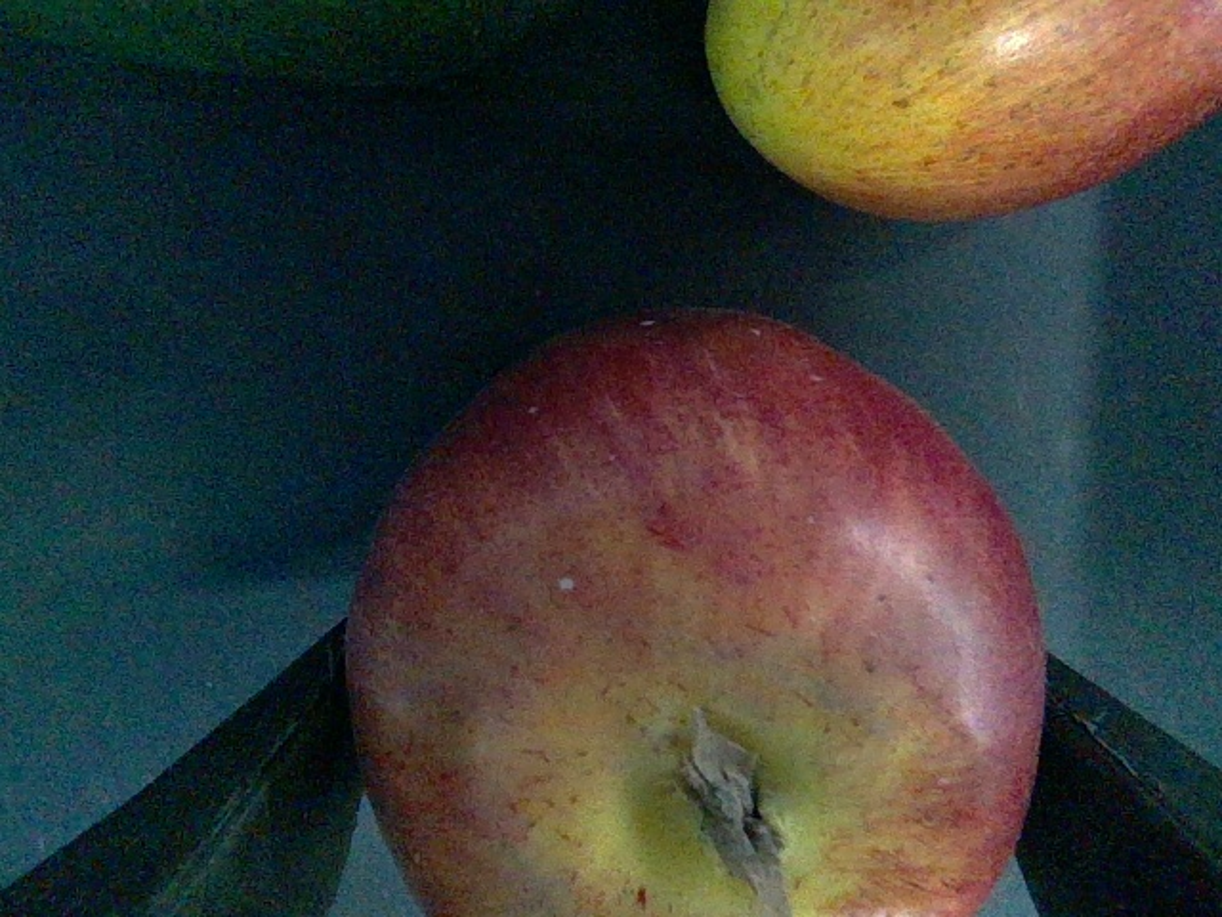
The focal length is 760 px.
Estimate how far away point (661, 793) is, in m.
0.06
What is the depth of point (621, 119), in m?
0.12
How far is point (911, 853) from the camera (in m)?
0.06
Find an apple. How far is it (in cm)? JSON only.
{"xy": [697, 575], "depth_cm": 6.1}
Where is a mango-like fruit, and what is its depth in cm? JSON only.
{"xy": [974, 98], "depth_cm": 7.8}
